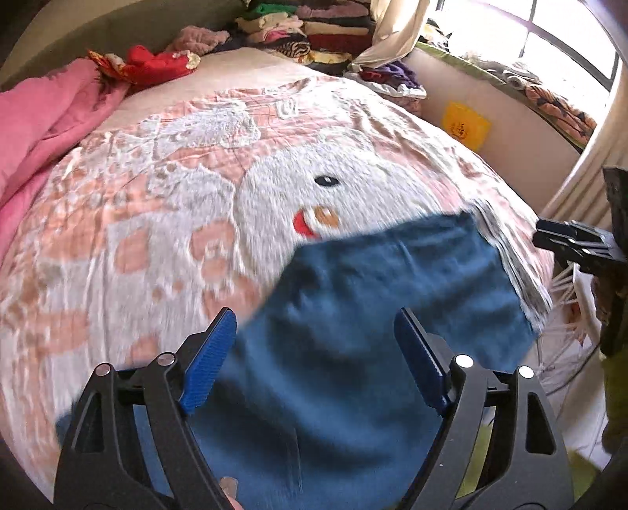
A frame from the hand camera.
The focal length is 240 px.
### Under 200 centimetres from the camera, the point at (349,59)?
Yep.

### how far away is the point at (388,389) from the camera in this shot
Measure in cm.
15.5 centimetres.

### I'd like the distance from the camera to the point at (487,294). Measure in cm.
20.8 centimetres.

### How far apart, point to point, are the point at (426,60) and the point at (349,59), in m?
0.558 metres.

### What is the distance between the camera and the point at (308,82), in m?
0.540 metres.

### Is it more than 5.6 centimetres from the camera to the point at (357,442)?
Yep.

